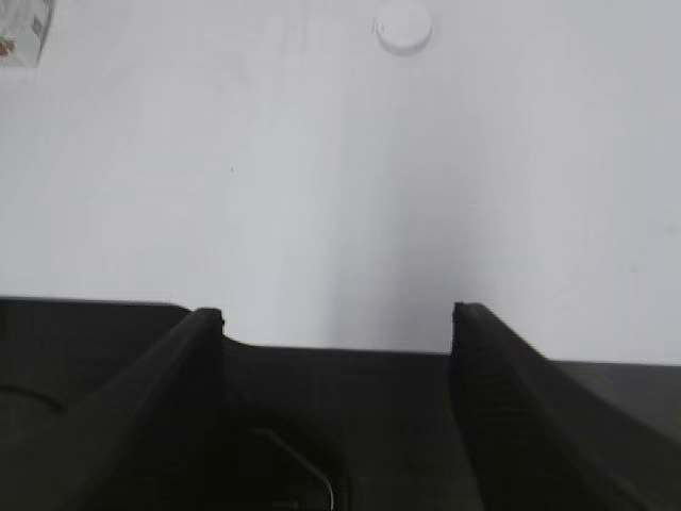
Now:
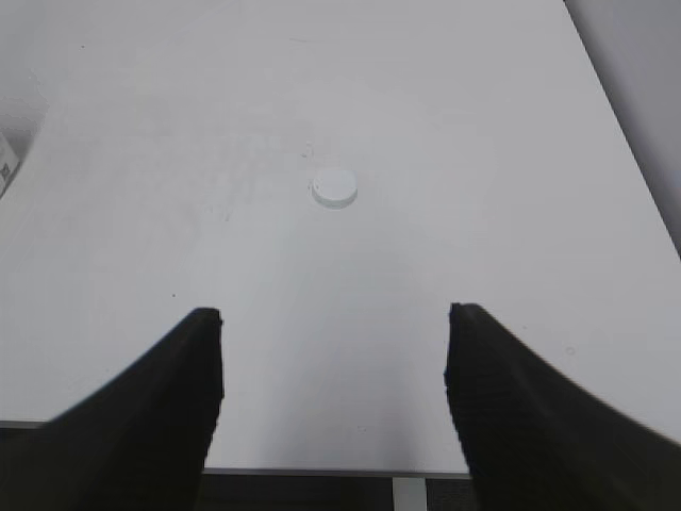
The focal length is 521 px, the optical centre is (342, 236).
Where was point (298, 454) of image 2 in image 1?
[363, 333]
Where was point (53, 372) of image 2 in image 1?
[124, 250]
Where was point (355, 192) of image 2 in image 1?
[429, 33]
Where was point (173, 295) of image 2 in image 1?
[230, 168]
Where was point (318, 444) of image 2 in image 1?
[383, 324]
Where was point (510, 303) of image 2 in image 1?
[605, 173]
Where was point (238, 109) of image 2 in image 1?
out of view
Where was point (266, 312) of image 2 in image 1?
[327, 187]
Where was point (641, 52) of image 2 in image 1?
out of view
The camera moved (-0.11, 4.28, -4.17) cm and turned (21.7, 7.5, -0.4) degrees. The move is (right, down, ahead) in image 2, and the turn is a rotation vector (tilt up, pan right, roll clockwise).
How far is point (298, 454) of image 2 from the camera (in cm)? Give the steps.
Same point in image 1: (363, 333)
Lens distortion: small
Without the rotation = (363, 333) rotated by (-21.7, -7.5, 0.4) degrees = (290, 566)
Parallax in y = 566 - 454 = 112 px
Pixels from centre = 566 - 236 = 330 px
Depth = (focal length * move down - pixels from centre * move ahead) / parallax = (521 * 4.28 - 330 * (-4.17)) / 112 = (2229.88 - (-1376.1)) / 112 = 3605.98 / 112 = 32.2 cm
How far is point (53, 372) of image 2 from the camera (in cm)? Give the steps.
Same point in image 1: (124, 250)
Lens distortion: small
Without the rotation = (124, 250) rotated by (-21.7, -7.5, 0.4) degrees = (12, 467)
Parallax in y = 467 - 372 = 95 px
Pixels from centre = 467 - 236 = 231 px
Depth = (focal length * move down - pixels from centre * move ahead) / parallax = (521 * 4.28 - 231 * (-4.17)) / 95 = (2229.88 - (-963.27)) / 95 = 3193.15 / 95 = 33.6 cm
